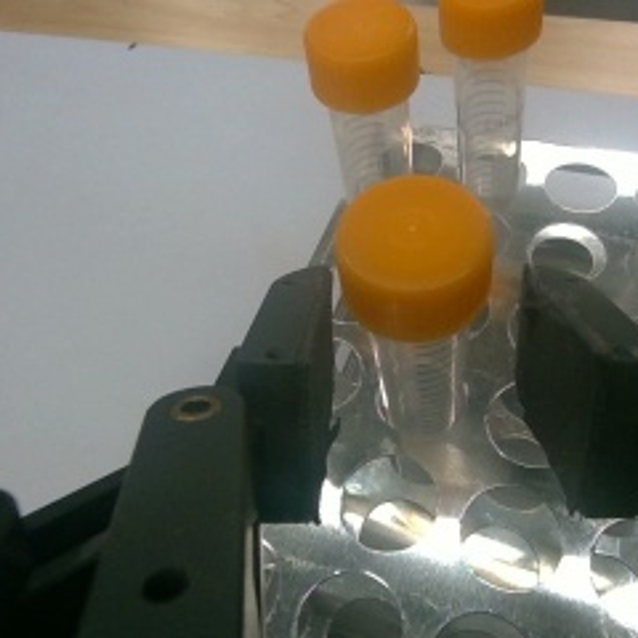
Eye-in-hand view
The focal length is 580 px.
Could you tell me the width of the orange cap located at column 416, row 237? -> About 0.8 inches across.
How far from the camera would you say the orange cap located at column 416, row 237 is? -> That's 2.9 inches.
